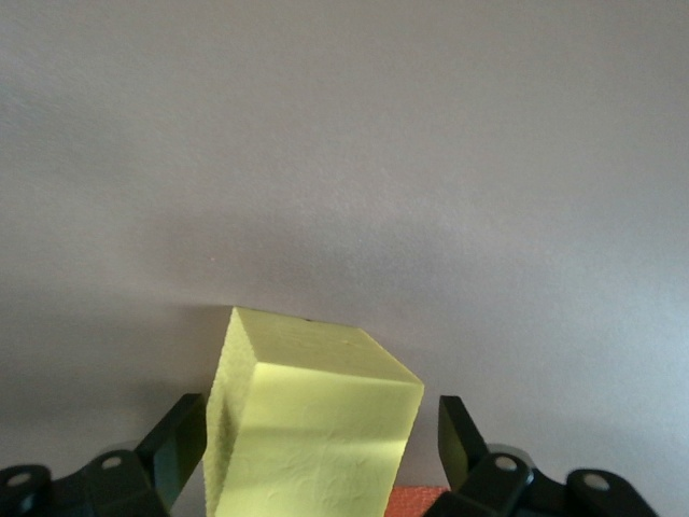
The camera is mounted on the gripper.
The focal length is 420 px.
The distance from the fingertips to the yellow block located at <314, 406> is 38 millimetres.
